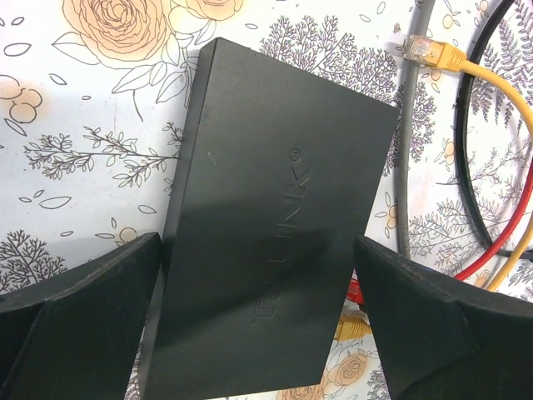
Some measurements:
Q: How much do the fingers need to go left or right to get in line with the yellow plug at (x=351, y=328), in centimetres?
A: From here, 5.8 centimeters right.
Q: Find the depth of the yellow plug at (x=351, y=328). Report lengths in centimetres.
A: Around 20.0 centimeters.
